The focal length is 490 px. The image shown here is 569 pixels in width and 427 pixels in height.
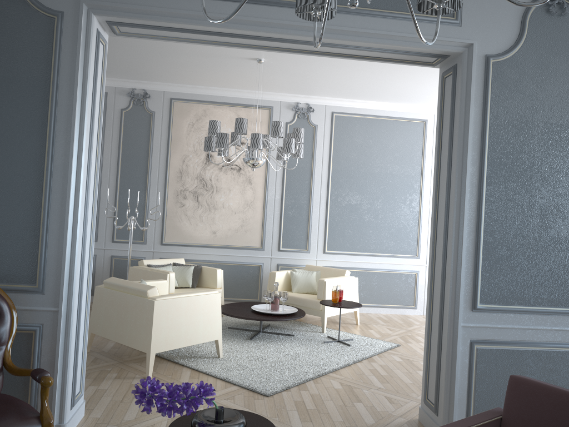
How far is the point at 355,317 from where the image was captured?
5.67 metres

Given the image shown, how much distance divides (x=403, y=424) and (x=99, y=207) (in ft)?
14.7

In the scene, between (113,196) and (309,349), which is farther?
(113,196)

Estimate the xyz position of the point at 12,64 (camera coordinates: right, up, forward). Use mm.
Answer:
(-1378, 712, 2495)

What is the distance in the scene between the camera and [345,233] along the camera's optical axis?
639cm

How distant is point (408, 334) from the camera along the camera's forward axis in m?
5.32

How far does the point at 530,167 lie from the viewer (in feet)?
9.19

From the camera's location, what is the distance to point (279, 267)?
20.6 ft

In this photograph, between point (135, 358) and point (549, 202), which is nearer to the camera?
point (549, 202)

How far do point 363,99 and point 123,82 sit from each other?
3012 mm

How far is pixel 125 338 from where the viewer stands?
3694 millimetres

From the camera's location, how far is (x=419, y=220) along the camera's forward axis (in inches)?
256

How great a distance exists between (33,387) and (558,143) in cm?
312

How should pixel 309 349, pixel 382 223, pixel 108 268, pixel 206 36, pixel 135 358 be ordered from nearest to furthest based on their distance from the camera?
pixel 206 36
pixel 135 358
pixel 309 349
pixel 108 268
pixel 382 223

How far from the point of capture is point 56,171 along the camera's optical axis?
2513 mm

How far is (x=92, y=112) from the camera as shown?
8.59 ft

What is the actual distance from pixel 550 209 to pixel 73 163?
263 centimetres

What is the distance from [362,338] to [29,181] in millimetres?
3562

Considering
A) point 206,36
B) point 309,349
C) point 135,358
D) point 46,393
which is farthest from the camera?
point 309,349

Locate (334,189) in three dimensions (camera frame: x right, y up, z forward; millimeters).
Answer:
(651, 202, 6382)

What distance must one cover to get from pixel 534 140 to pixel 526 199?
337 millimetres

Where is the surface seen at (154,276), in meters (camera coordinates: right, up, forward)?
(-1.36, -0.74, 5.12)

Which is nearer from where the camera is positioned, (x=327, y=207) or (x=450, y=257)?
(x=450, y=257)
